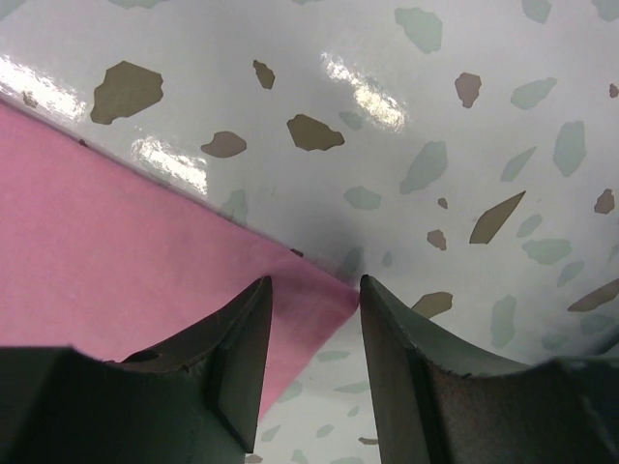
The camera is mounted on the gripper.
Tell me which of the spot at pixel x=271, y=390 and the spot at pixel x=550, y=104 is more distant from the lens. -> The spot at pixel x=271, y=390
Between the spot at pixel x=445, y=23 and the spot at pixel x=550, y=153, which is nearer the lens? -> The spot at pixel x=445, y=23
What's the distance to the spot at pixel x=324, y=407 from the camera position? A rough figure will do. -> About 191 mm
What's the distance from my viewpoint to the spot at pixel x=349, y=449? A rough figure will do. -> About 211 mm
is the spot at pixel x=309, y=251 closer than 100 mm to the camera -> No
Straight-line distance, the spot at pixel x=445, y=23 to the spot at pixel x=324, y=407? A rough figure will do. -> About 173 mm
